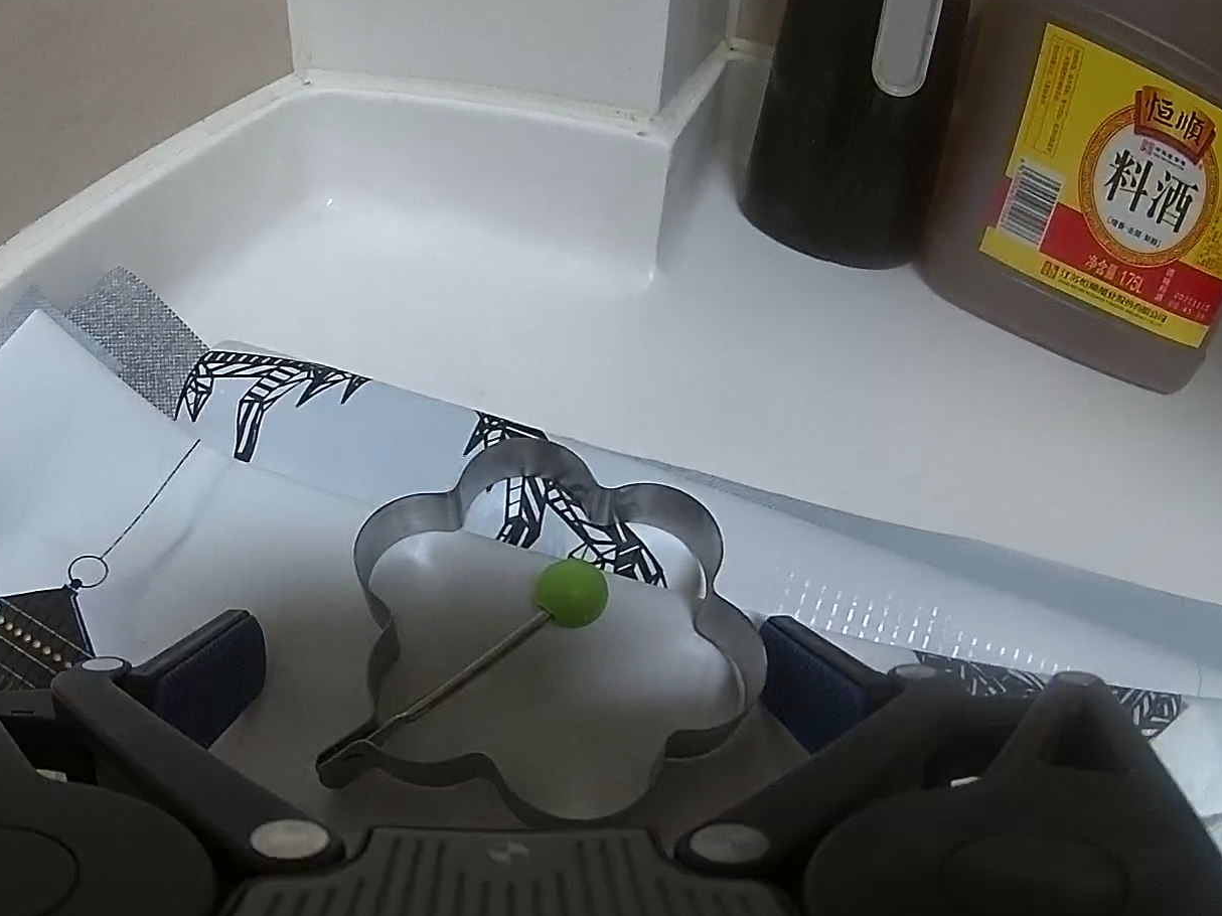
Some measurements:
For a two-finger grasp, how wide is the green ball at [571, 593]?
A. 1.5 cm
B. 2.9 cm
A
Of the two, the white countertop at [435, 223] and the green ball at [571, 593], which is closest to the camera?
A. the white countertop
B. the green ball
B
